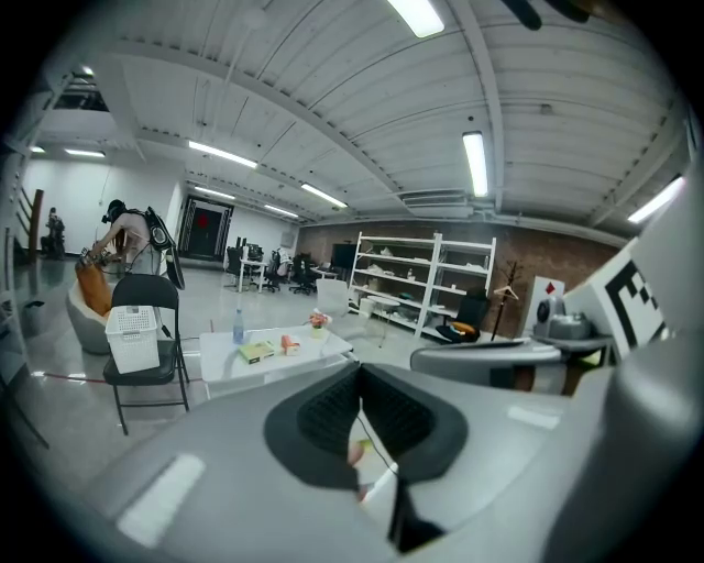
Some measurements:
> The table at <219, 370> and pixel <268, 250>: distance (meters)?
about 6.175 m
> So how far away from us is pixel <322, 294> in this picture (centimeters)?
about 179.1 cm
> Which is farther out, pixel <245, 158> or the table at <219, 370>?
pixel <245, 158>
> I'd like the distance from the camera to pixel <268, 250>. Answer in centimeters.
about 591.2 cm
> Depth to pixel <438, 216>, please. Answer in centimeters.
about 340.4 cm
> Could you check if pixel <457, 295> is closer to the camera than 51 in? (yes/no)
no
